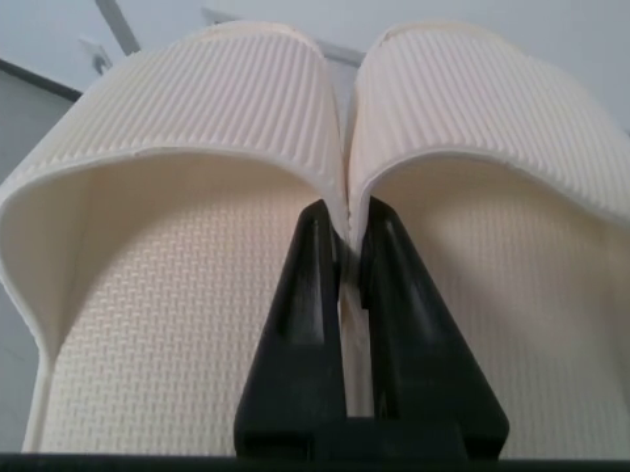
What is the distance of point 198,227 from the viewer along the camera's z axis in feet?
0.725

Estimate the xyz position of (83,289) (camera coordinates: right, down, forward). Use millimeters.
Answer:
(-114, 26, 211)

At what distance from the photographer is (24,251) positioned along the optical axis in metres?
0.186

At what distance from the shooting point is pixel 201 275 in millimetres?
210

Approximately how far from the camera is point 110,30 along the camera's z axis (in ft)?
2.719

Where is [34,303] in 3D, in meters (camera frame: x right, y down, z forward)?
(-0.123, 0.030, 0.189)

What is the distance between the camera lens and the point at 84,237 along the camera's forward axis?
8.61 inches

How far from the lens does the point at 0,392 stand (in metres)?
1.080

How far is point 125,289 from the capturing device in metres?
0.209

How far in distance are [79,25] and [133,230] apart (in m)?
0.858

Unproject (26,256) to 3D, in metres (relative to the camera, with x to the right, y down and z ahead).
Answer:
(-0.125, 0.009, 0.187)

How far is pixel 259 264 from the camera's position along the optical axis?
0.211 meters

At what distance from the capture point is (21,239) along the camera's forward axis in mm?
181
